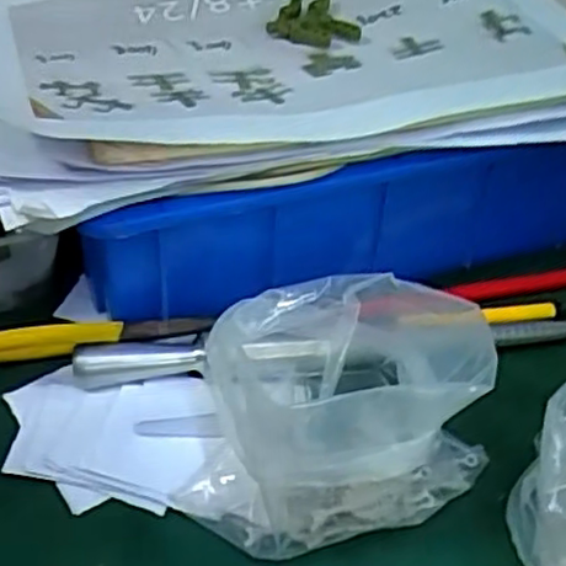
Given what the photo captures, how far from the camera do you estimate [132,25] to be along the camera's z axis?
1.394 feet

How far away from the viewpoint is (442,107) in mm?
364

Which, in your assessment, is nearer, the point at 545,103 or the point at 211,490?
the point at 211,490

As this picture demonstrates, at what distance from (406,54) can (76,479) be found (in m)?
0.25

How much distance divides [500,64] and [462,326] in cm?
13.8

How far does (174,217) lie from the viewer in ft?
1.14

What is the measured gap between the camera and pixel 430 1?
442 mm

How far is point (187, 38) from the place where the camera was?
0.41 metres

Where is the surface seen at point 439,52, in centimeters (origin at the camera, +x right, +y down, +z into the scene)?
(7.3, -10.9, 40.7)

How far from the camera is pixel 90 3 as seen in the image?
43.6 centimetres

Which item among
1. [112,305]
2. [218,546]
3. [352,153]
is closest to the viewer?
[218,546]

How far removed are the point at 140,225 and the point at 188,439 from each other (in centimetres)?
9.4

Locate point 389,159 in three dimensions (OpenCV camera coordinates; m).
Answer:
(0.045, -0.053, 0.367)

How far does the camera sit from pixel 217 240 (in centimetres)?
37.4

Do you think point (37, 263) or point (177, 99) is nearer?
point (177, 99)

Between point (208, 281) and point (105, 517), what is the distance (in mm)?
125

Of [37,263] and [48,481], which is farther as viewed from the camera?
[37,263]

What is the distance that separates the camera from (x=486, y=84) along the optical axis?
0.38m

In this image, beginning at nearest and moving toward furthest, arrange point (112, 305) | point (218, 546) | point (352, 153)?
point (218, 546), point (352, 153), point (112, 305)

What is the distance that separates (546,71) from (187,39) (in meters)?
0.17

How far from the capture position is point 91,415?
0.36 m

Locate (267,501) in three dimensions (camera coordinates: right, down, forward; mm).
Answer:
(-6, 89, 329)
